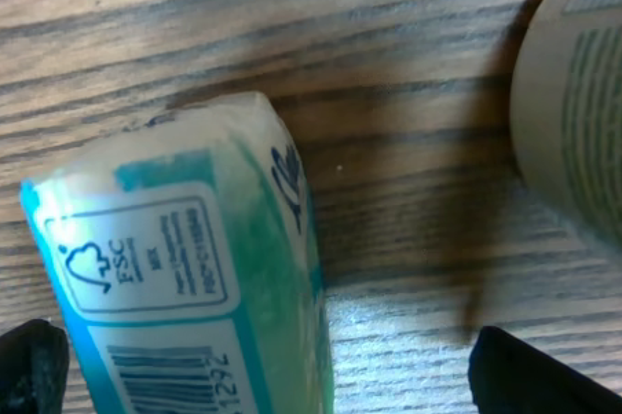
Input: Hey, is the green wipes pack within 200 mm of your fingertips right now? (Y/N)
Output: Y
Input: Say how far the tool tip is from the barcode at (x=172, y=387). I need it in mm. Tell me briefly.
Output: My estimate: 51 mm.
